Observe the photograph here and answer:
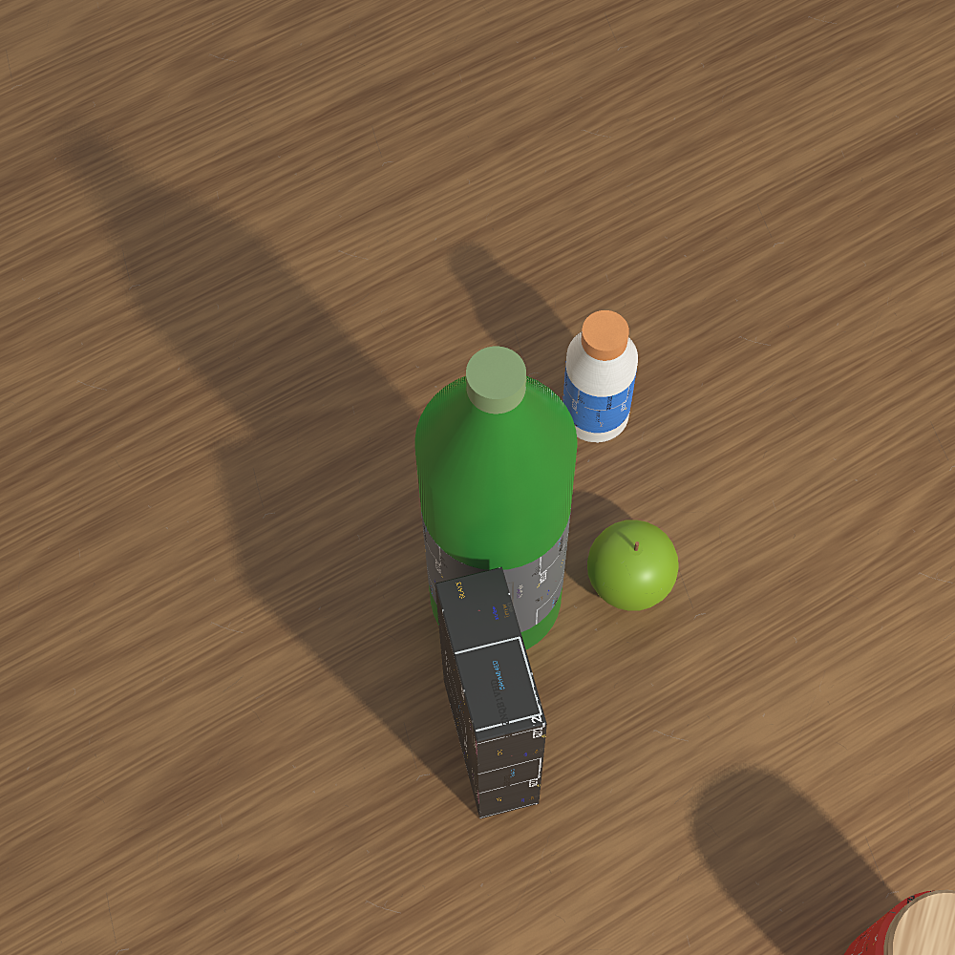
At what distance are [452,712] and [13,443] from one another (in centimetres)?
36.6

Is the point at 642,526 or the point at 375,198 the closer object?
the point at 642,526

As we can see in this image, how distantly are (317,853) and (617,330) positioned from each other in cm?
38.1

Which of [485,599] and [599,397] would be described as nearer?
[485,599]

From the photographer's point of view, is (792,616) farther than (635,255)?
No

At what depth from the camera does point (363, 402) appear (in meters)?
1.157

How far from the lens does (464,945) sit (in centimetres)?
100.0

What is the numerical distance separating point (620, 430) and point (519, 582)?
0.713ft

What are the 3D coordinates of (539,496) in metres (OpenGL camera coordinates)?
(0.033, -0.010, -0.865)

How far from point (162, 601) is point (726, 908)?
1.367ft

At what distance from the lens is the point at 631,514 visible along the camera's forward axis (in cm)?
111.9

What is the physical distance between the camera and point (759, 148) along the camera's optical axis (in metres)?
1.245

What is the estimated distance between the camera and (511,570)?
939mm

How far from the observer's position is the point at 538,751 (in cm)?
91.9

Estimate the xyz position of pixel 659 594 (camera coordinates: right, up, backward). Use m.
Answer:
(0.117, -0.076, -1.056)

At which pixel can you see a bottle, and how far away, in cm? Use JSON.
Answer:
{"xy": [601, 376], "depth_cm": 106.3}

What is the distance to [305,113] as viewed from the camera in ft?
4.144

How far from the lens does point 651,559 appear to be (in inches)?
41.24
